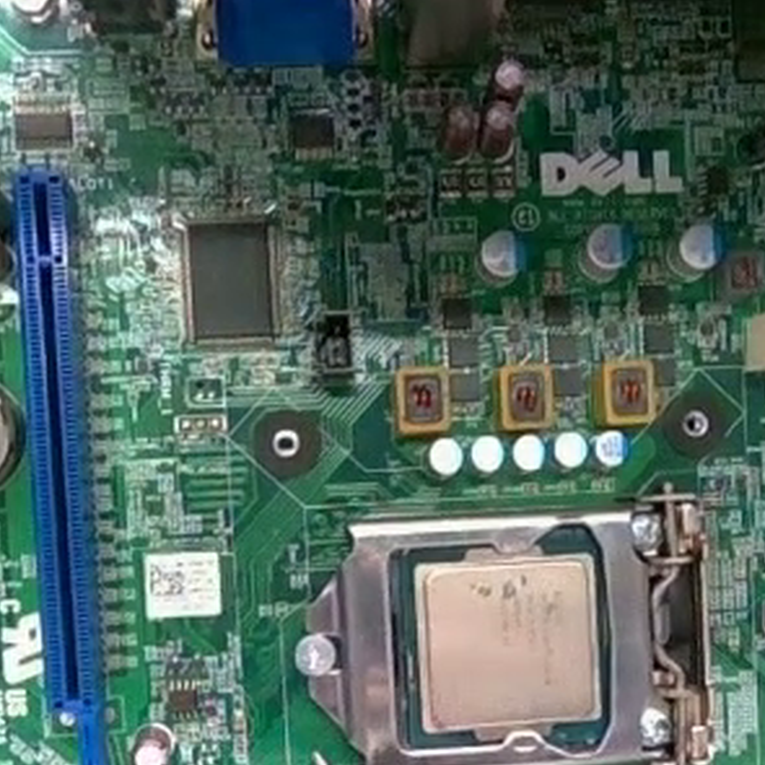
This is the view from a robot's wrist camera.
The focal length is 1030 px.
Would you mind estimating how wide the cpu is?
~32 mm
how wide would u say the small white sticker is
~13 mm
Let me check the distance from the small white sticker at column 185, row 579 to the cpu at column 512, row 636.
~59 mm
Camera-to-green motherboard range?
~184 mm
